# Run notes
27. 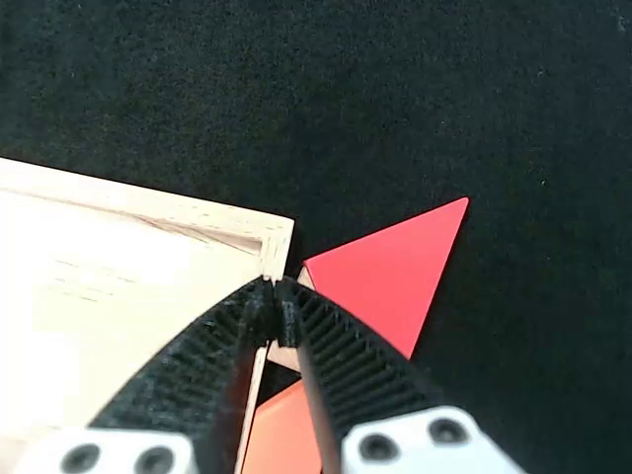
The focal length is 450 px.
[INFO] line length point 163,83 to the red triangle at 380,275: 10.9 centimetres
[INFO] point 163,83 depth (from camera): 17.2 centimetres
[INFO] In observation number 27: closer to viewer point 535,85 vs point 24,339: Point 24,339
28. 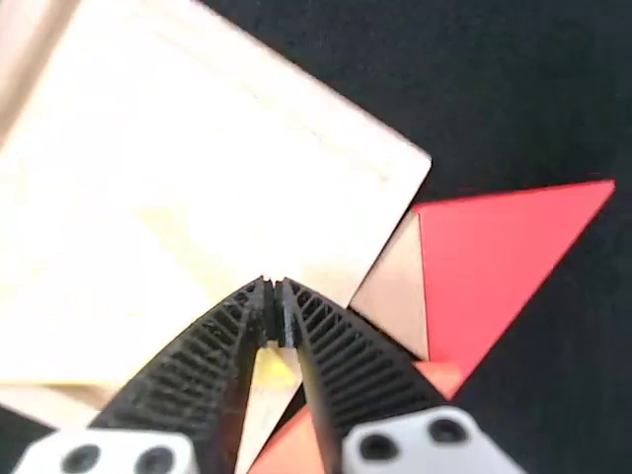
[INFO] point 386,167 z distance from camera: 14.0 centimetres
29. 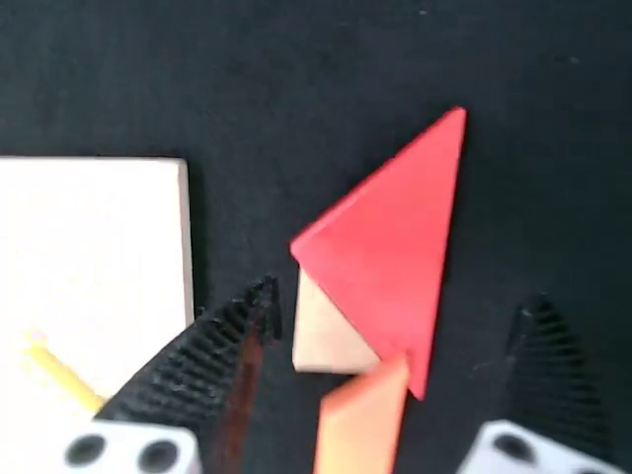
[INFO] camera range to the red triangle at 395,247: 13.8 centimetres
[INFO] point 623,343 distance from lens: 15.0 centimetres
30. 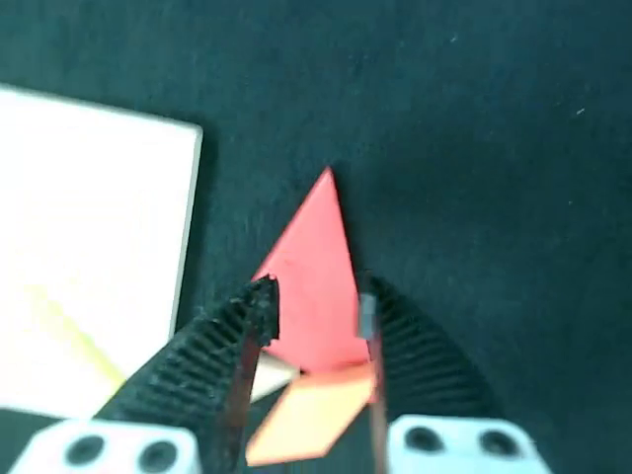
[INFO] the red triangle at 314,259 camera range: 15.8 centimetres
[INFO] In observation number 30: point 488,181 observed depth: 15.4 centimetres
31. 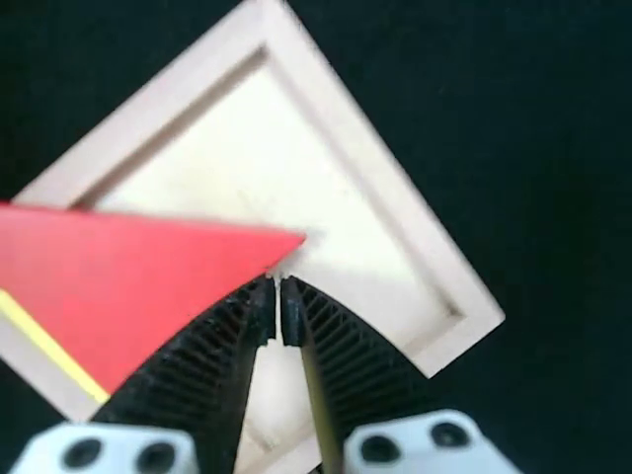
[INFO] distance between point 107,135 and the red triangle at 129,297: 4.5 centimetres
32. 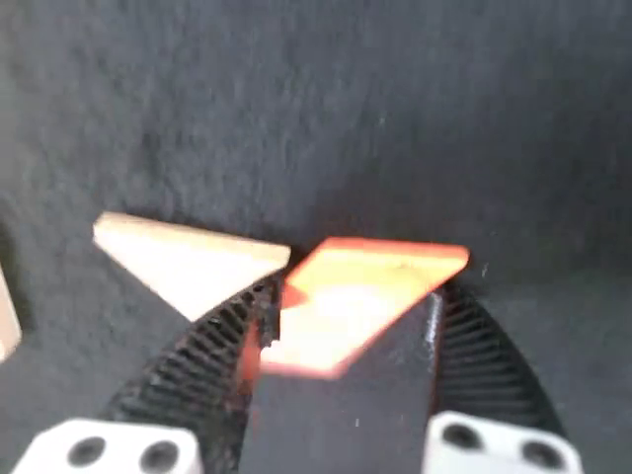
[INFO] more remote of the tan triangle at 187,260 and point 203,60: The tan triangle at 187,260
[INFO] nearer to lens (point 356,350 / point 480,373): Point 480,373
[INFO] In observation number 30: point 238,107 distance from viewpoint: 14.7 centimetres
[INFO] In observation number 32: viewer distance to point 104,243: 11.4 centimetres
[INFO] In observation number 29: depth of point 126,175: 14.5 centimetres
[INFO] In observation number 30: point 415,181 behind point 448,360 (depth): 5.6 centimetres
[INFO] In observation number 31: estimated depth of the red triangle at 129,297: 12.5 centimetres
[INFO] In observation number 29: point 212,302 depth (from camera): 15.5 centimetres
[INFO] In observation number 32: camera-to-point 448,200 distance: 10.4 centimetres
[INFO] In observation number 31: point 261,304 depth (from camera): 11.4 centimetres
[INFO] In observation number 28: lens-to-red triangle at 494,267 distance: 14.3 centimetres
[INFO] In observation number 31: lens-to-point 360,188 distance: 13.8 centimetres
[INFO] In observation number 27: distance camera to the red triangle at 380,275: 16.1 centimetres
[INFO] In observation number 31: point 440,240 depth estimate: 14.0 centimetres
